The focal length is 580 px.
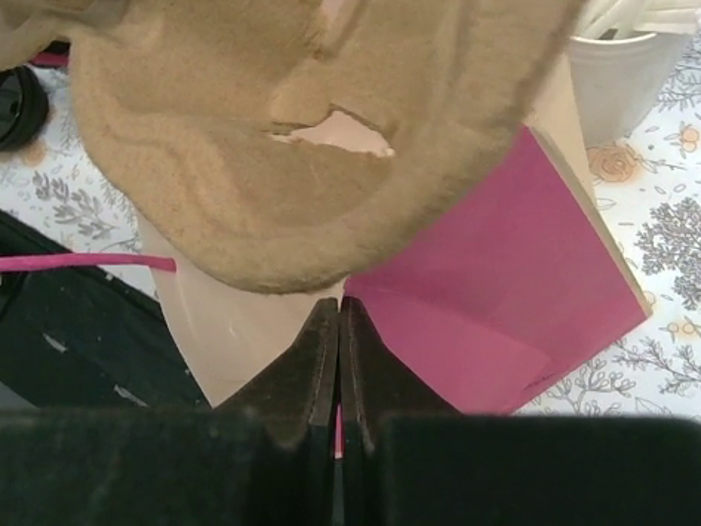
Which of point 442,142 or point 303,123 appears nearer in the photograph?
point 442,142

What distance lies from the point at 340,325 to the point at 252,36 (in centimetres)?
6.9

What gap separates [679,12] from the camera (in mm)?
238

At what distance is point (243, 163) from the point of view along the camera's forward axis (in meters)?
0.097

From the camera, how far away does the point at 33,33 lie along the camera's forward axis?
134 millimetres

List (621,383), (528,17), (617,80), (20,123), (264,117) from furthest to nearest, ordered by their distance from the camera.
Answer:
1. (20,123)
2. (621,383)
3. (617,80)
4. (264,117)
5. (528,17)

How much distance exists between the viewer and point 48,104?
538mm

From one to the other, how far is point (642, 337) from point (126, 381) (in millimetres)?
393

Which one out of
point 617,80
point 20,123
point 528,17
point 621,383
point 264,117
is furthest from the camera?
point 20,123

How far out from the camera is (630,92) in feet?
1.035

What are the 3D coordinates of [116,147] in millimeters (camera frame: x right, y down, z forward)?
(-43, -21, 105)

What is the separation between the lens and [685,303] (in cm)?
38.1

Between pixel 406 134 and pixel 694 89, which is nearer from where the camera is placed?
pixel 406 134

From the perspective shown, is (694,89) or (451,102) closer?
(451,102)

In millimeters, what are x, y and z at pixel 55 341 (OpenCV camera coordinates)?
(-258, 69, 508)

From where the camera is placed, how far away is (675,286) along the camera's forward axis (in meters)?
0.383

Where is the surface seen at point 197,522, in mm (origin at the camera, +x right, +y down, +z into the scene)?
(-8, 13, 31)

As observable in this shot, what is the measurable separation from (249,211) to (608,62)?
254 mm

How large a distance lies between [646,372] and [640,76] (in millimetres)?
194

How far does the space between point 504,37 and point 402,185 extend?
21 mm

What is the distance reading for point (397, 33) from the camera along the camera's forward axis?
4.88 inches

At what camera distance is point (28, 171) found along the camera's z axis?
539 millimetres
